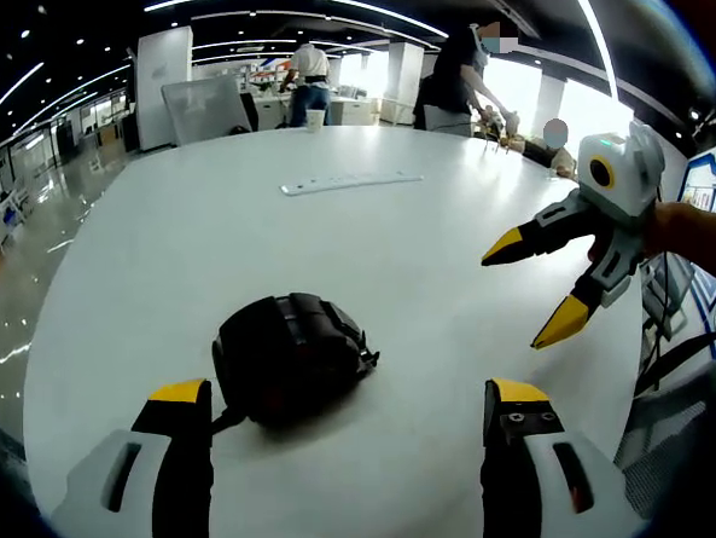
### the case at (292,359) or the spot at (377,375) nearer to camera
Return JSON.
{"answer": "case at (292,359)"}

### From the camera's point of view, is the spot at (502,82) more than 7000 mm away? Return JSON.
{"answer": false}

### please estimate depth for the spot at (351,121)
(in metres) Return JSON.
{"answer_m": 2.850}

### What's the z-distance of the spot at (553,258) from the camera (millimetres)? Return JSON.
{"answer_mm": 355}

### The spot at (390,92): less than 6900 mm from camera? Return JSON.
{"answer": true}

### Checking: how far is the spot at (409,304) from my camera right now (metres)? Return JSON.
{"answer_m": 0.244}

